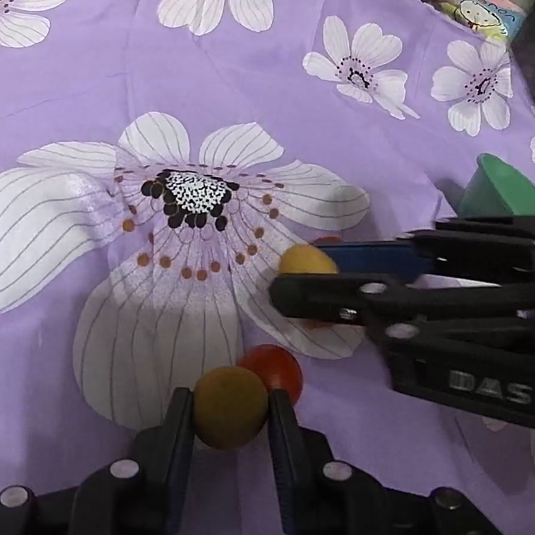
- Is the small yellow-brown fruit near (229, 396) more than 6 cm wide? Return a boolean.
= false
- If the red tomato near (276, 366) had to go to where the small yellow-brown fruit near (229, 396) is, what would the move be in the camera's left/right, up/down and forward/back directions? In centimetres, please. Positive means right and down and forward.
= -1.8, +0.4, -3.5
